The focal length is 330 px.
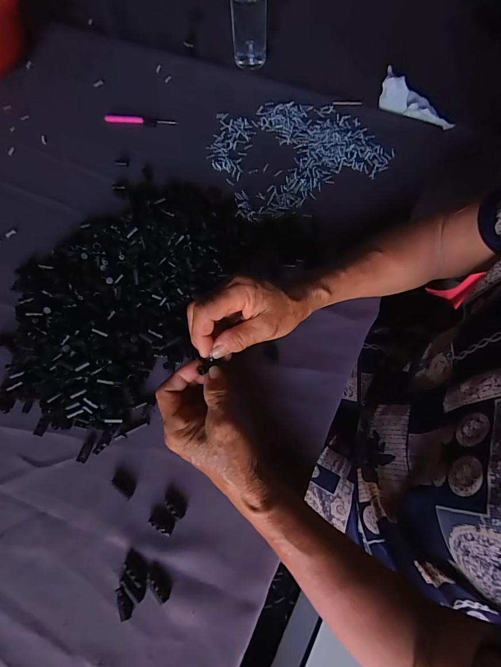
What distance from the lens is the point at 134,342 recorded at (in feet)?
1.199

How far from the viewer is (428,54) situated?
70.2 cm

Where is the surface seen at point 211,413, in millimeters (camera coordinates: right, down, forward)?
(-33, 66, 275)

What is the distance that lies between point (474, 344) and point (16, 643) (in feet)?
1.541

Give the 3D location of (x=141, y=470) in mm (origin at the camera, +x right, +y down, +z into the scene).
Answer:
(-109, 137, 329)

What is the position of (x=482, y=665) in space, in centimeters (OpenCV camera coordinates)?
(14.4, 20.6, 20.5)

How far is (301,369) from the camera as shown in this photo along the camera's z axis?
36.7cm

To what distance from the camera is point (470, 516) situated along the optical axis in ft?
0.733

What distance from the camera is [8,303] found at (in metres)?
0.404

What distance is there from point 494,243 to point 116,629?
47.5 cm

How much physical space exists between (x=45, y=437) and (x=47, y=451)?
15mm

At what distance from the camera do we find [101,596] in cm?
29.0

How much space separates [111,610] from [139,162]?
539 millimetres

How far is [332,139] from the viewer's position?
0.499m

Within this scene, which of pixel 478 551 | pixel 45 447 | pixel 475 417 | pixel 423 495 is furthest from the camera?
pixel 45 447

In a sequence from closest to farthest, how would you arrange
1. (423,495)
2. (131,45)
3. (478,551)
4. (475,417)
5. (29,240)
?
(478,551) → (475,417) → (423,495) → (29,240) → (131,45)

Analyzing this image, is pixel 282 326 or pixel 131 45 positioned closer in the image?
pixel 282 326

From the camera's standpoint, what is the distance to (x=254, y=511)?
0.871 feet

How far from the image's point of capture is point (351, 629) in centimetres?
24.8

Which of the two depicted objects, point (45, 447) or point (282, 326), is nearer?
point (282, 326)

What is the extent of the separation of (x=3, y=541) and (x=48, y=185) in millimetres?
451

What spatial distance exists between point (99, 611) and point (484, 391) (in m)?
0.368

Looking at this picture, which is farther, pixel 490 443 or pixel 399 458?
pixel 399 458
